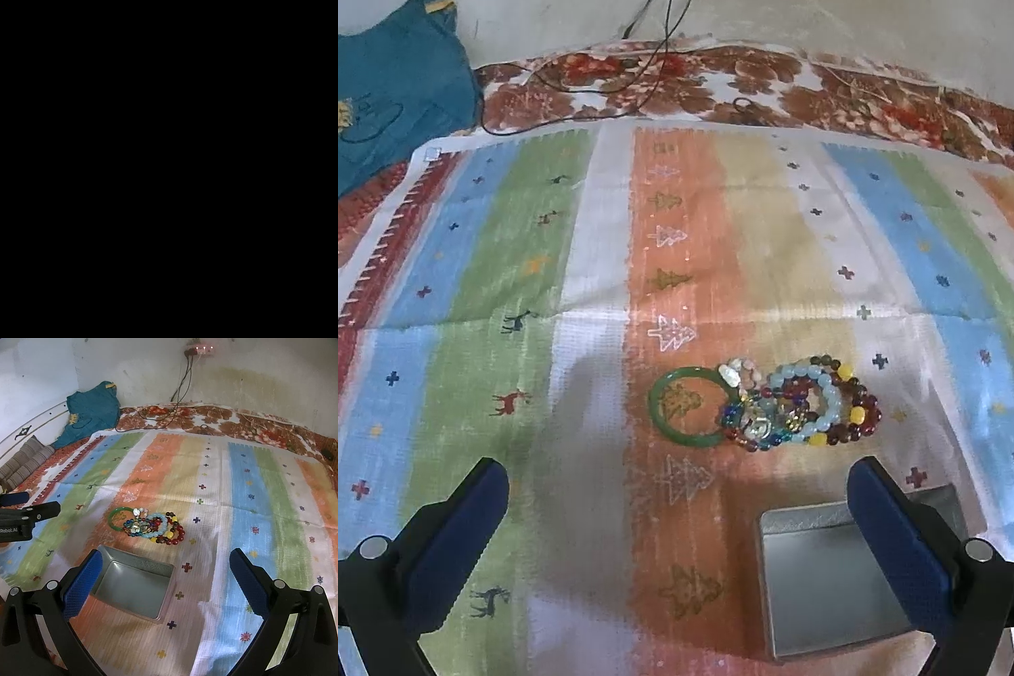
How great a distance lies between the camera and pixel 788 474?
29.5cm

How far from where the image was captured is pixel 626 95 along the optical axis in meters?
0.691

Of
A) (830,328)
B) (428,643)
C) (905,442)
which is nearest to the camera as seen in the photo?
(428,643)

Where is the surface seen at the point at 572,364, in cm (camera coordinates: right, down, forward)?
(-8.8, 2.2, 34.6)

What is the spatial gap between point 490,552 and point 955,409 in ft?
1.347

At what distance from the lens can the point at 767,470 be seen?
297mm

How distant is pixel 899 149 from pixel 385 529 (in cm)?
91.8

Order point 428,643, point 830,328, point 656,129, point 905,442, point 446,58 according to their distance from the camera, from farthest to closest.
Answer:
point 446,58 → point 656,129 → point 830,328 → point 905,442 → point 428,643

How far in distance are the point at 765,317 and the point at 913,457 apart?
18.7cm

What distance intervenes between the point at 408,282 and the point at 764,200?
1.461 ft

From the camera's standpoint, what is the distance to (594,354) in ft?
1.157

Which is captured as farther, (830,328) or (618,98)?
(618,98)

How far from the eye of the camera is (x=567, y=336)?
363mm

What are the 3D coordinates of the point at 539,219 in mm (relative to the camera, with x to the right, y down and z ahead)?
(-163, -141, 466)

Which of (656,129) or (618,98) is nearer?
(656,129)

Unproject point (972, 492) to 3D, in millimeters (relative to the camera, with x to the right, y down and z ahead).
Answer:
(250, 128, 266)

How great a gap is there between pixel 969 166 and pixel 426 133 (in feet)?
3.502

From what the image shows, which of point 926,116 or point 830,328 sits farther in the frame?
point 926,116

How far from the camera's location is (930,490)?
0.730ft

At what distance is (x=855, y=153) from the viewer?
0.617 m

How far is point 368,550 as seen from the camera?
6.1cm

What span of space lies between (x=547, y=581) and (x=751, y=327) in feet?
0.895

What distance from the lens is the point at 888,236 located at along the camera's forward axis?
471mm
